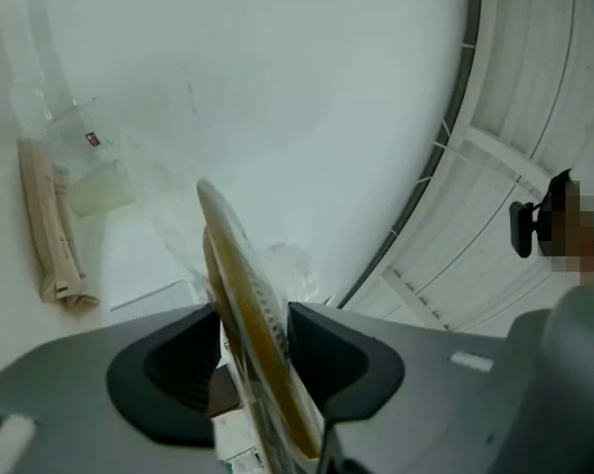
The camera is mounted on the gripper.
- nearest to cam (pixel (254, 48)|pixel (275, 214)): Pixel (254, 48).
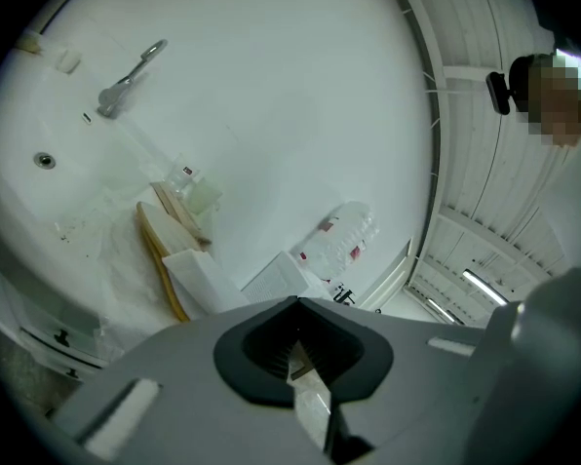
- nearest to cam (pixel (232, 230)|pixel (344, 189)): Pixel (232, 230).
